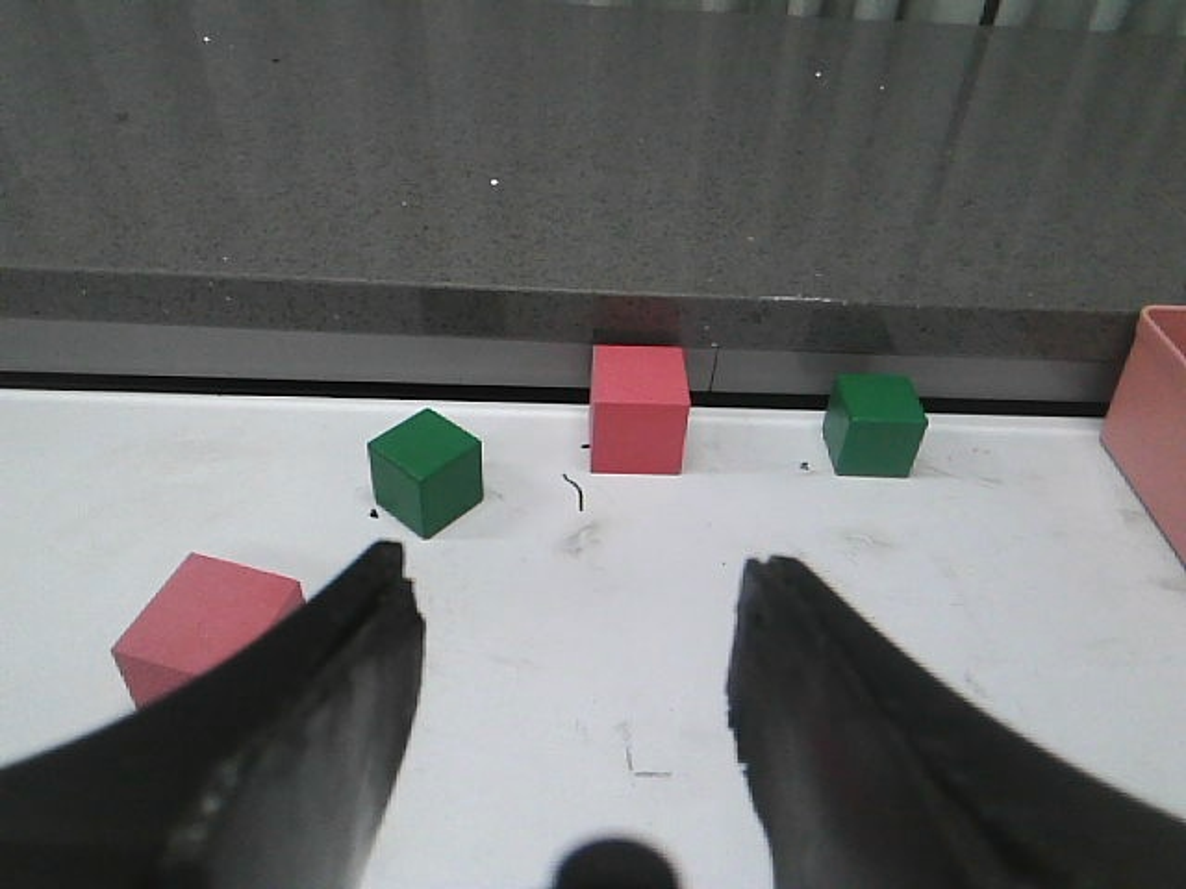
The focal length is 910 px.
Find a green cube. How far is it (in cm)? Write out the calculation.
Pixel: (427, 462)
Edge pixels: (381, 503), (473, 437)
Size in pixels = √((473 - 381)² + (503 - 437)²) = 113 px
Actual size ≈ 7.0 cm
Depth = focal length · actual size / size in pixels = 910 · 7.0 / 113 = 56.4 cm
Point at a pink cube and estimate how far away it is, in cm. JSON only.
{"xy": [215, 606], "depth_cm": 42.2}
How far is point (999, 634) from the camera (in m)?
0.504
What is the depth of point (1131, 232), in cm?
68.0
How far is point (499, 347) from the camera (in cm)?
61.6
